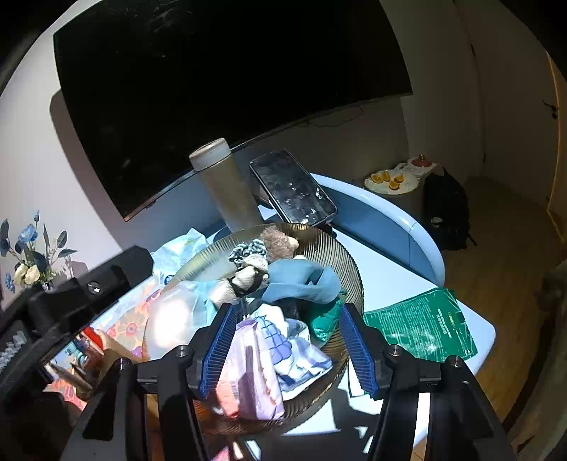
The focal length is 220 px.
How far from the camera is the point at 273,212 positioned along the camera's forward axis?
0.488 m

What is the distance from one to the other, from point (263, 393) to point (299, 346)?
2.08 inches

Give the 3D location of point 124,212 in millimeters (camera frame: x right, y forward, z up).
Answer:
(-312, 332, 76)

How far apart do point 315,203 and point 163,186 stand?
0.285m

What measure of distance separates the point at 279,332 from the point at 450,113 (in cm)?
160.1

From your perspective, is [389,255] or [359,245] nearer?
[389,255]

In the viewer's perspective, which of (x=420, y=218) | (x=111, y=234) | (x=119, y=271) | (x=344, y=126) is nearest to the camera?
(x=119, y=271)

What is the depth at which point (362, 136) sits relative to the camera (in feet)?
2.153

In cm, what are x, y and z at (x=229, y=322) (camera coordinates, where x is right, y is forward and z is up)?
(-2.9, 10.5, -3.6)

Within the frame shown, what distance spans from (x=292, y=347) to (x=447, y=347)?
16.4 cm

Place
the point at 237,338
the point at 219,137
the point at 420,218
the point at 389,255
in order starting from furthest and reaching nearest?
the point at 420,218 > the point at 219,137 > the point at 389,255 > the point at 237,338

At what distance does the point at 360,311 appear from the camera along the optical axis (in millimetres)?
170

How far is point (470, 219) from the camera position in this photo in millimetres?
1174

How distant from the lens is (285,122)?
0.421 m

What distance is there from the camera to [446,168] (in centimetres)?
110.4

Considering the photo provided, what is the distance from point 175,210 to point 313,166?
0.410 meters

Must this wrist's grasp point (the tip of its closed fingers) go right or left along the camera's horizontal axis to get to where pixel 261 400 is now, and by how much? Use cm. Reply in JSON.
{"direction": "left", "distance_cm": 2.0}

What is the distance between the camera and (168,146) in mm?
327

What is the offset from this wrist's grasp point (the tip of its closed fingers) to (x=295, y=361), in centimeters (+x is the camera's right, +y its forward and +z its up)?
(0.7, 4.1, -5.7)

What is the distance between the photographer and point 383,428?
1.68 inches

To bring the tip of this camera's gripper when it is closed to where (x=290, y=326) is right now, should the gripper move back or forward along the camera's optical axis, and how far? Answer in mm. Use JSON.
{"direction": "forward", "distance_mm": 57}

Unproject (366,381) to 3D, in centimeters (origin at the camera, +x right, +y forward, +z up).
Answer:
(3.2, 7.2, -5.2)

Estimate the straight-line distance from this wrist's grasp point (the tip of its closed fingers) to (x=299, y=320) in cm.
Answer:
8.0

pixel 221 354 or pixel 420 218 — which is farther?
pixel 420 218

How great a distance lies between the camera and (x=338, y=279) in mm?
213

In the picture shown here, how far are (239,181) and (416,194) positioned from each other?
616mm

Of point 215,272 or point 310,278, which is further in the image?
point 215,272
